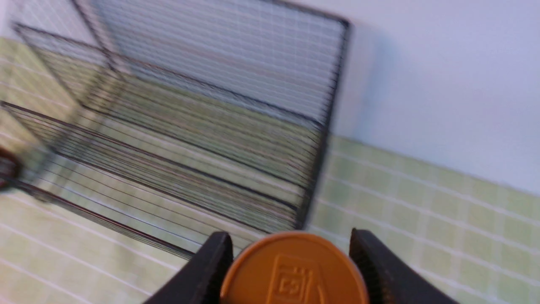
At which pixel can you see a rack, and how far away, in centimetres?

(211,126), 60.1 cm

